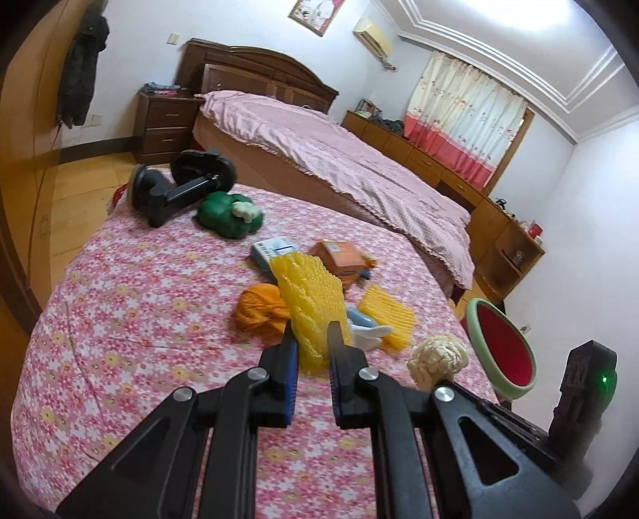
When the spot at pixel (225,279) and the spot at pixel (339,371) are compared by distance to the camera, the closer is the spot at pixel (339,371).
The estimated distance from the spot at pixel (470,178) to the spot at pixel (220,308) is three hundred sixty-four centimetres.
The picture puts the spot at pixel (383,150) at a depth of three hundred eight centimetres.
